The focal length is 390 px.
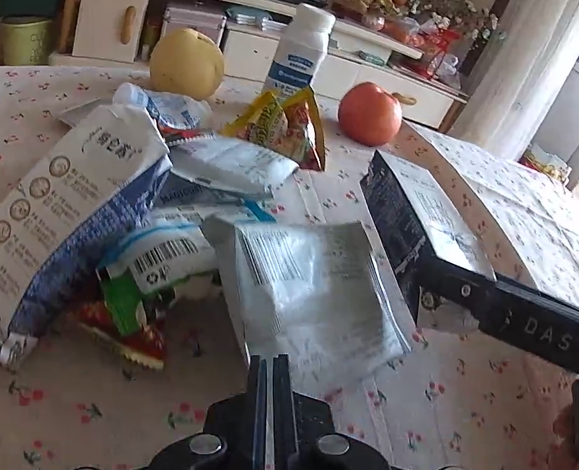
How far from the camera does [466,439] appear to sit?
0.206 metres

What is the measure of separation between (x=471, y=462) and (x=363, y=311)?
12.7cm

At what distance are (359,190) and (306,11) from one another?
19.2 cm

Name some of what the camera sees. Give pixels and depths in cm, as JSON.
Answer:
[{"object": "TV cabinet", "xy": [249, 11], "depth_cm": 133.4}, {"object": "white bottle", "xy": [302, 50], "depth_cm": 36.6}, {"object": "yellow snack bag", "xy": [282, 125], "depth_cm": 34.4}, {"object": "apple", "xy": [371, 114], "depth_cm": 43.6}, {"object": "white foil packet", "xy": [313, 293], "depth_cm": 17.7}, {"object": "pear", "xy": [186, 61], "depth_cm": 35.7}]

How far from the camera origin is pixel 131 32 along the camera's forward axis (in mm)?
1190

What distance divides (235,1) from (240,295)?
54.80 inches

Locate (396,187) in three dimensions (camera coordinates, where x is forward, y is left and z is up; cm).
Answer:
(23.8, -6.7, 3.0)

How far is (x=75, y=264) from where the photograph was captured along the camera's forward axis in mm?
156

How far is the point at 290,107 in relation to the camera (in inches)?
13.87

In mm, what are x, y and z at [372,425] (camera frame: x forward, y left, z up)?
(195, -47, -105)

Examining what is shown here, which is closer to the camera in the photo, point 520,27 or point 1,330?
point 1,330

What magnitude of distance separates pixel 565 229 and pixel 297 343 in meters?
0.620

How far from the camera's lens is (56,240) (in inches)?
5.82

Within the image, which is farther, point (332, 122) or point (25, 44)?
point (25, 44)

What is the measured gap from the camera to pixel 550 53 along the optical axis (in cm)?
139.8

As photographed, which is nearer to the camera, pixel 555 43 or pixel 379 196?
pixel 379 196

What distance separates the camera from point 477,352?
0.266 m

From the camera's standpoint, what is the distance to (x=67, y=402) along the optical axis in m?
0.148
